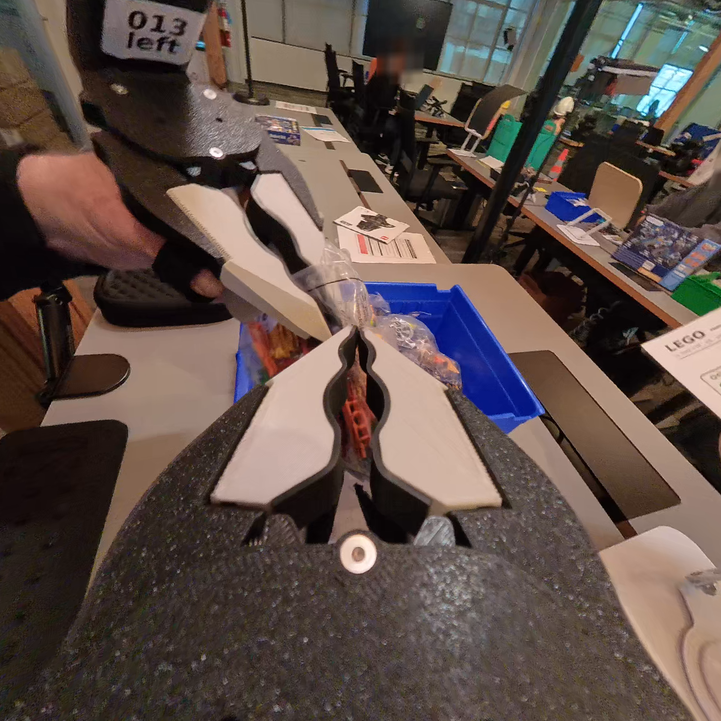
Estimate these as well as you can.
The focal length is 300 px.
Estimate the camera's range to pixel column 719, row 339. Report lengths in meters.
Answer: 0.239
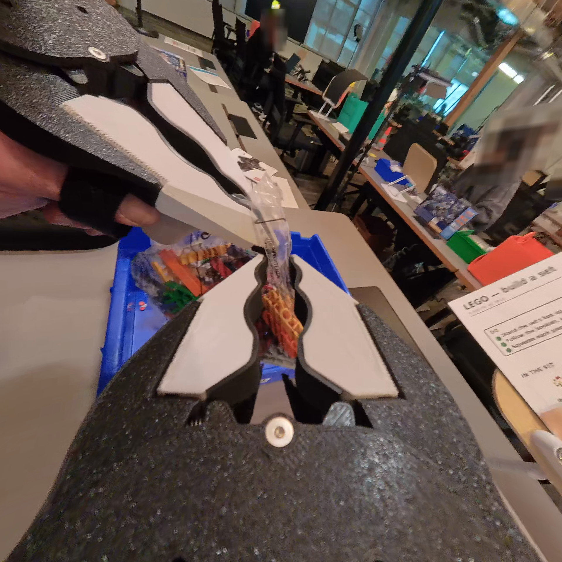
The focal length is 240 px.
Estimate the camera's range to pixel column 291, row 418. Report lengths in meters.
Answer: 0.056
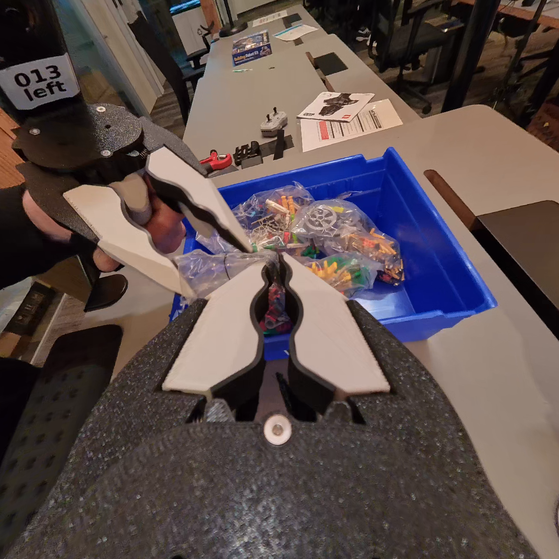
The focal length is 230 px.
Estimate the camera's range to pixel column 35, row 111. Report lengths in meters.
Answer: 0.151
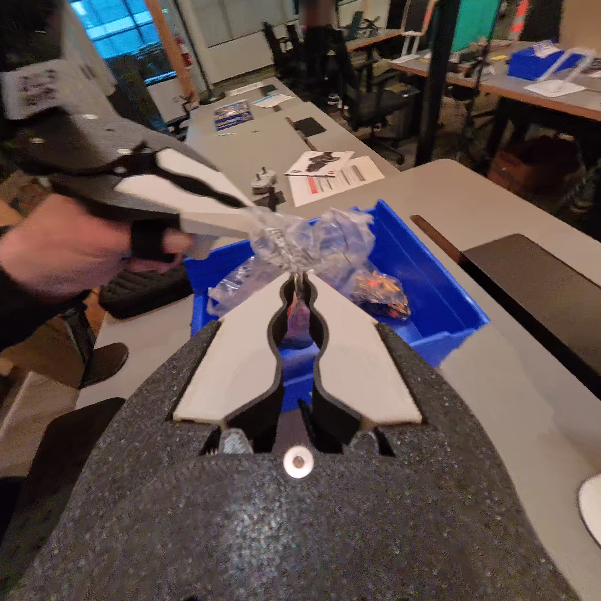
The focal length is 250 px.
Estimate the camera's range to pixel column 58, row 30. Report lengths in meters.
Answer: 0.135
